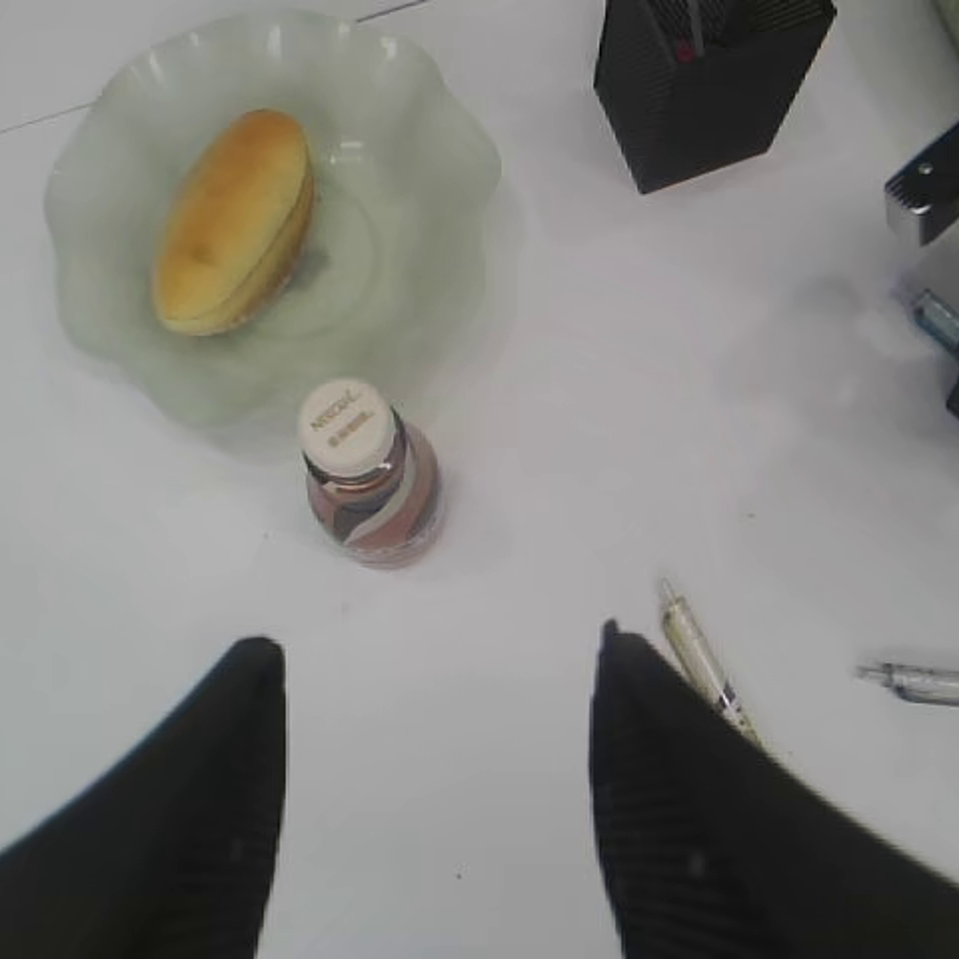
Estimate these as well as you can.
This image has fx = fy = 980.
Compute the distance along the gripper's forward axis from the finger tips to the plate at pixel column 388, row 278. (in millimetres)
409 mm
How distant is the pen holder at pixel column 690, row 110 from the gripper fingertips in millimetres?
399 mm
Sideways and up-down adjustment to point the claw at the bread in millimetres?
left 91 mm and up 5 mm
how far ahead along the gripper direction is the bread
(in millimetres)
362 mm
Where does the plate sit laterally compared with the fingertips in millimetres?
left 23 mm
